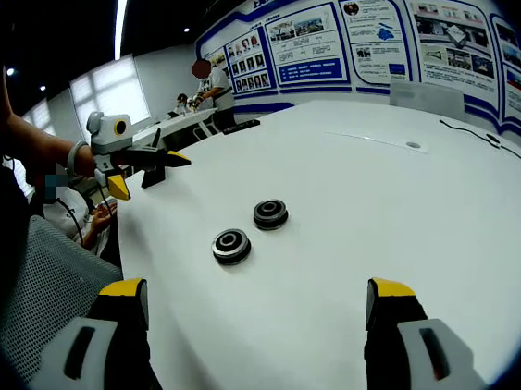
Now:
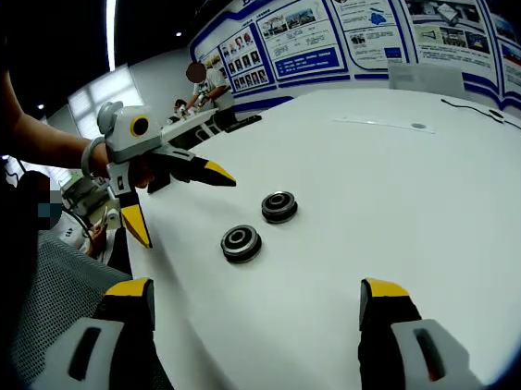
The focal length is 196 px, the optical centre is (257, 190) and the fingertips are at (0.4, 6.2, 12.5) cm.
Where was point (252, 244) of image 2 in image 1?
[242, 248]
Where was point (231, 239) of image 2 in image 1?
[222, 242]
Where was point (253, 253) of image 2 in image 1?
[242, 256]
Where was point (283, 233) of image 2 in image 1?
[274, 240]
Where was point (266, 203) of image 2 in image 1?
[258, 210]
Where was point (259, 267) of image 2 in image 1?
[249, 271]
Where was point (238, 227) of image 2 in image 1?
[229, 231]
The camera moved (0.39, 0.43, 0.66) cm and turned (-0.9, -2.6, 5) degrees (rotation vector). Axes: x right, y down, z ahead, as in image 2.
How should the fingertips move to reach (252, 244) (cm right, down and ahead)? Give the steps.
In image 1: (242, 248)
Lens distortion: small
Without the rotation = (242, 248) rotated by (0.9, 2.6, -5) degrees = (256, 245)
Disparity in x = 256 - 252 = 4 px, too small to triangulate
Estimated depth ≈ 19.1 cm
Right of the camera = (x - centre x) * depth / focal length = (252 - 257) * 19.1 / 196 = -0.5 cm
Down from the camera = (y - centre y) * depth / focal length = (244 - 190) * 19.1 / 196 = 5.3 cm
Offset = (right, down, depth) - fingertips = (-0.5, 5.3, 19.1) - (0.4, 6.2, 12.5) = (-0.9, -0.9, 6.6) cm
Between the fingers? no
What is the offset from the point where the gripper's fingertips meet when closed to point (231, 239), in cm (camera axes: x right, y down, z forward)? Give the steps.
In image 1: (222, 242)
Lens distortion: small
Without the rotation = (222, 242) rotated by (0.9, 2.6, -5) degrees = (236, 241)
Disparity in x = 236 - 231 = 5 px, too small to triangulate
Estimated depth ≈ 20.1 cm
Right of the camera ≈ -2.7 cm
Down from the camera ≈ 5.2 cm
Offset = (right, down, depth) - fingertips = (-2.7, 5.2, 20.1) - (0.4, 6.2, 12.5) = (-3.1, -1.0, 7.6) cm
Between the fingers? no
